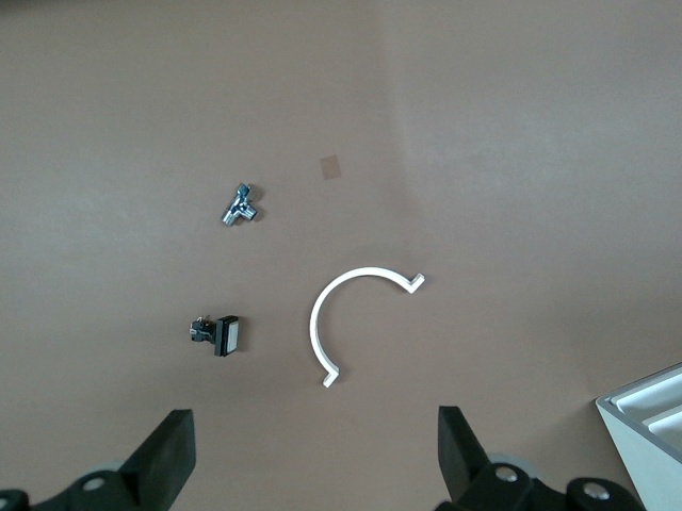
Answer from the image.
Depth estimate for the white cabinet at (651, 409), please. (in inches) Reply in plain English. The depth of the white cabinet at (651, 409) is 21.1 in.
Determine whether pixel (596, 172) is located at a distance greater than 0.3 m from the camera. Yes
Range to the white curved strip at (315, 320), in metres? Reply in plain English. In camera coordinates, the white curved strip at (315, 320) has a depth of 0.558 m.
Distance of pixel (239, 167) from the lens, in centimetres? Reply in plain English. Pixel (239, 167) appears at a camera distance of 56.3 cm.
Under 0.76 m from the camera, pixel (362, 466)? Yes
